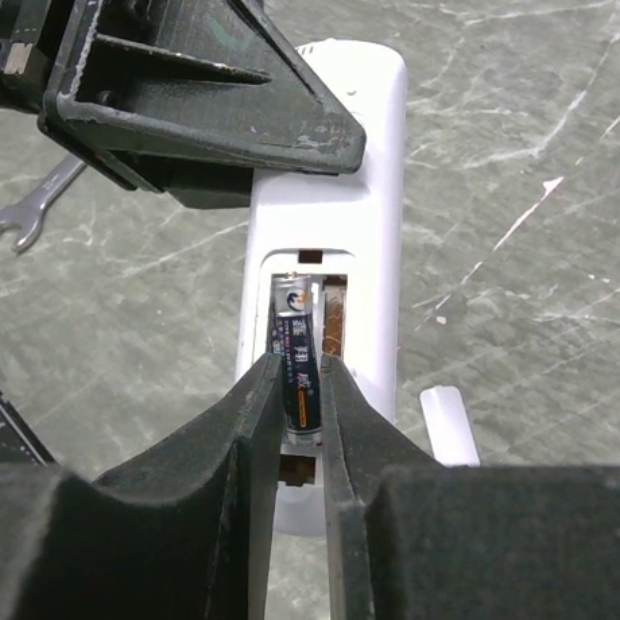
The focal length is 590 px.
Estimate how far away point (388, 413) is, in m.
0.153
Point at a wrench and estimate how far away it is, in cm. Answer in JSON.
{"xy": [19, 216], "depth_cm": 48.5}
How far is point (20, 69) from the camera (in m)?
0.153
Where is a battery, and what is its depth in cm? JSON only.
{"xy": [293, 343], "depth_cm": 15.1}
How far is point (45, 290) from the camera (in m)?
0.451
